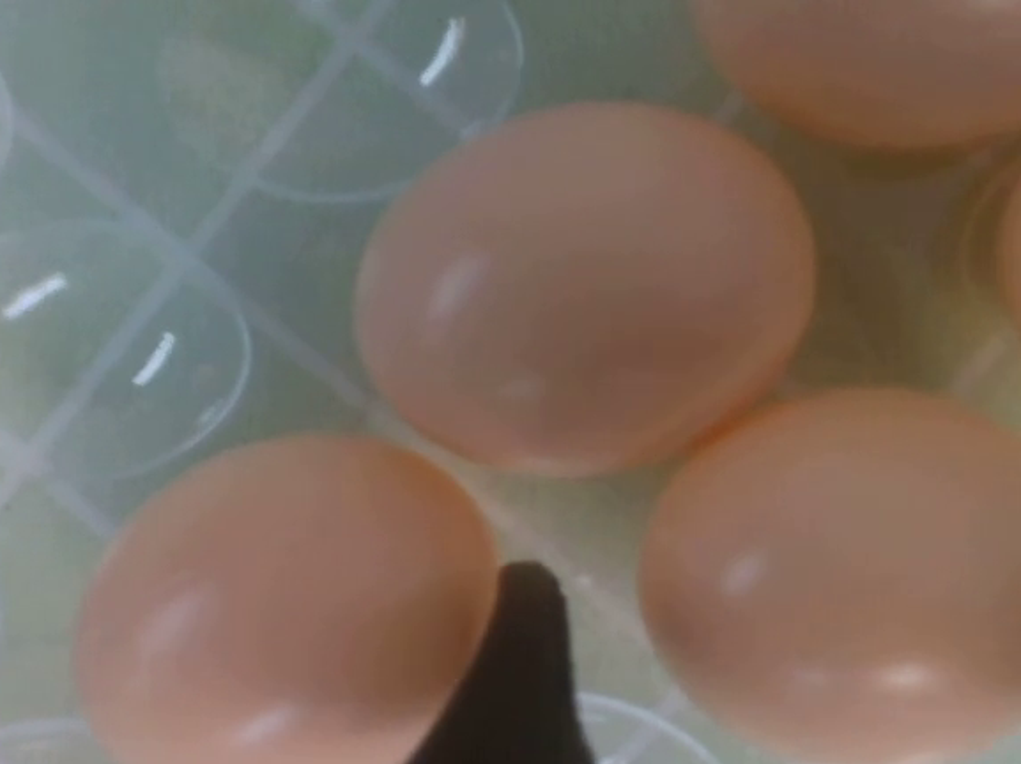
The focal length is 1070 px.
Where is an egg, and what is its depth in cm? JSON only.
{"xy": [586, 287], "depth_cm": 11.4}
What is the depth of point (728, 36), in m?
0.120
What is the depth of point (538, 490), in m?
0.153
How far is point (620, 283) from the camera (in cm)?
11.4
